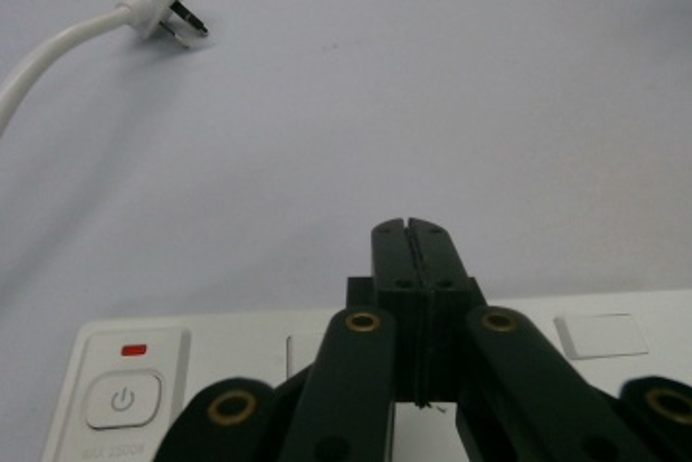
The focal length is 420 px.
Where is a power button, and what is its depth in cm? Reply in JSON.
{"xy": [123, 393], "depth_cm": 11.2}
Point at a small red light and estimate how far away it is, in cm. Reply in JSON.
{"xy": [133, 351], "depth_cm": 11.8}
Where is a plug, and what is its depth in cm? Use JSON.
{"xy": [148, 18], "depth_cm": 20.8}
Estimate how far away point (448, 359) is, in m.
0.08
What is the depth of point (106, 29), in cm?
18.0
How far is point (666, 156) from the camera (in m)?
0.23
